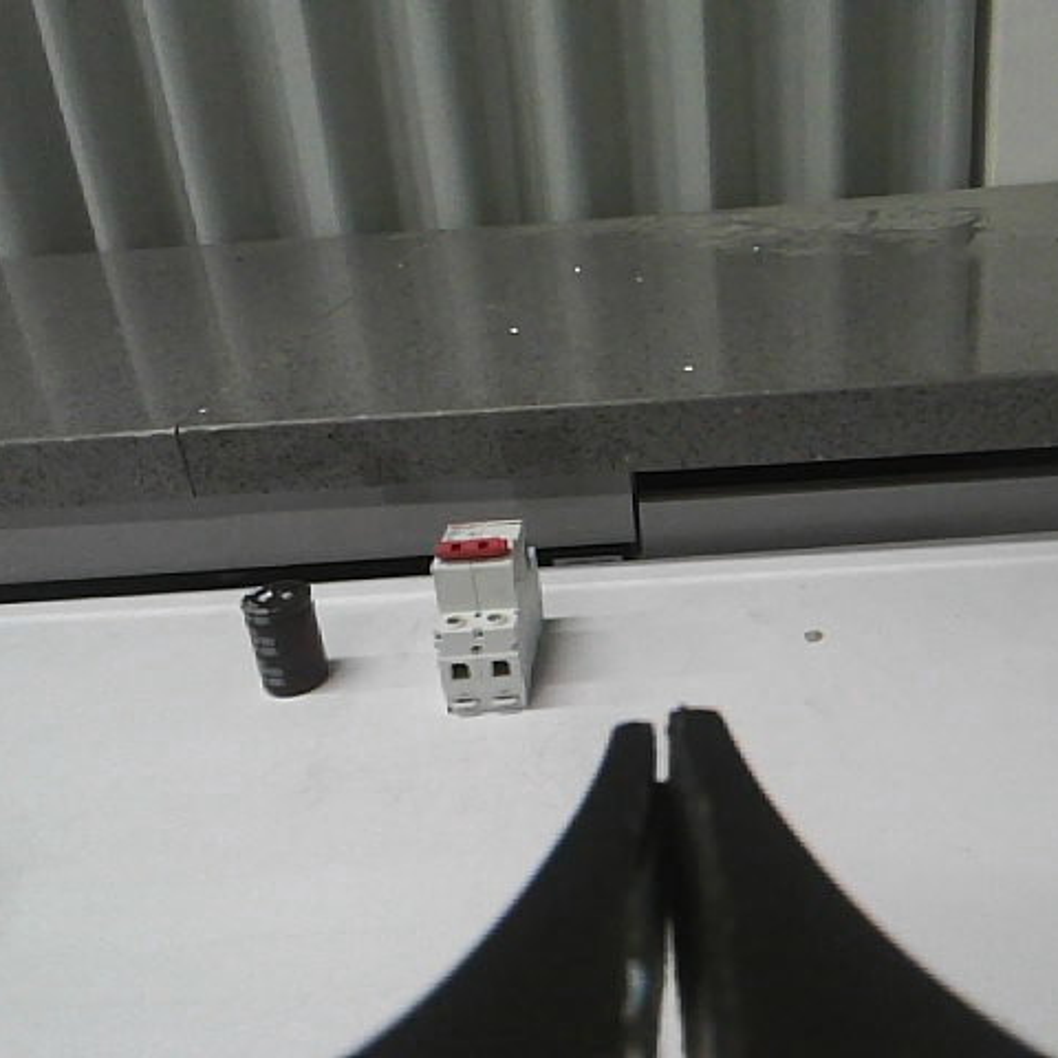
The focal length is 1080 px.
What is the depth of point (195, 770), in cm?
45.2
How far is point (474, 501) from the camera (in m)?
0.584
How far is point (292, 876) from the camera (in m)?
0.390
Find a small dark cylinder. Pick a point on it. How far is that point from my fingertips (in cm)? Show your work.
Where the fingertips would meet: pixel (684, 801), depth ≈ 11.7 cm
Small dark cylinder: pixel (278, 611), depth ≈ 48.1 cm
Forward = object depth - fingertip depth = 48.1 - 11.7 = 36.4 cm
Right of the fingertips ≈ -16.9 cm
Down from the fingertips ≈ 1.6 cm
Total distance = √(forward² + right² + down²) = √(36.4² + (-16.9)² + 1.6²) = 40.2 cm
